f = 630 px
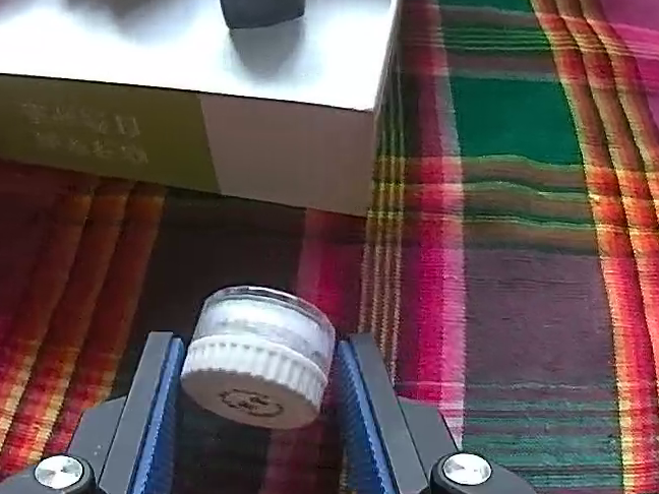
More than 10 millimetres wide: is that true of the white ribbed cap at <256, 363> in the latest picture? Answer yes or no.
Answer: yes
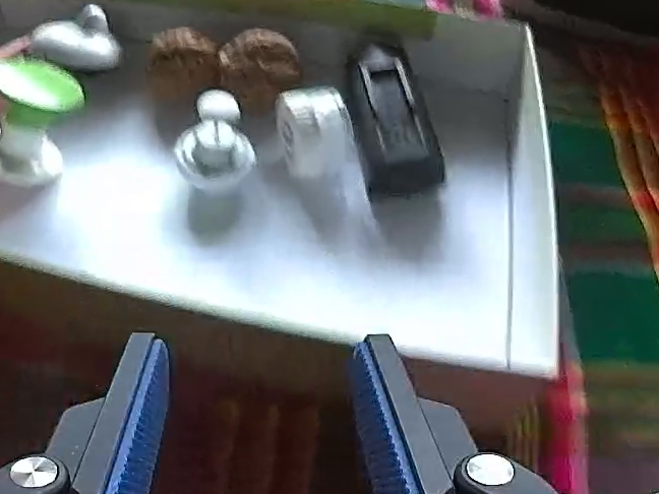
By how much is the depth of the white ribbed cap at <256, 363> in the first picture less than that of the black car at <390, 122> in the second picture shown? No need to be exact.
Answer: 97 millimetres
